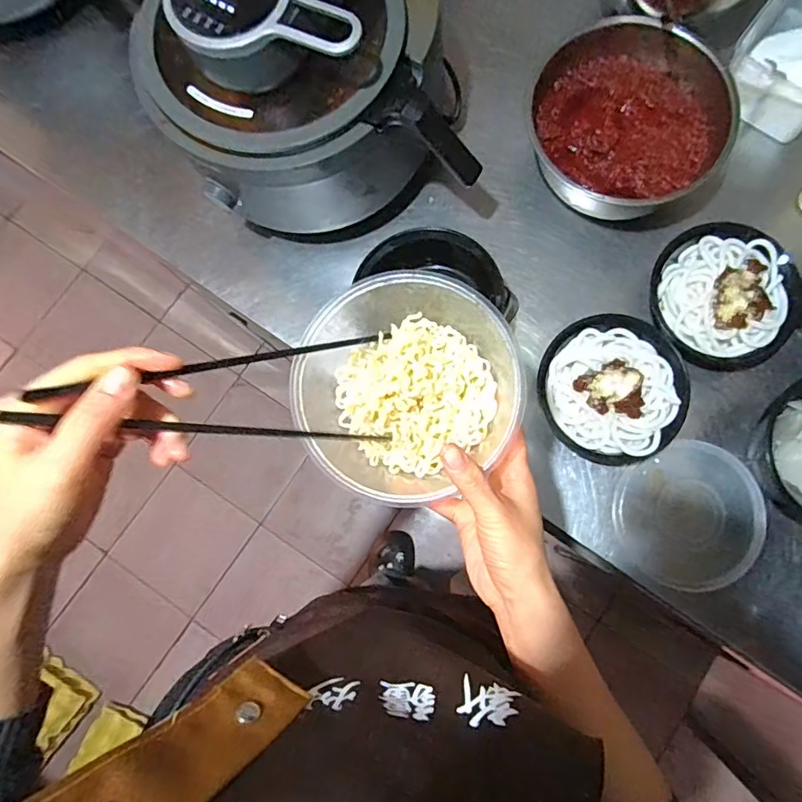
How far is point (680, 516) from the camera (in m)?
0.598
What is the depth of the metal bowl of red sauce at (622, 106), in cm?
63.7
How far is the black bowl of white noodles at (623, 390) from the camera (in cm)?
60.2
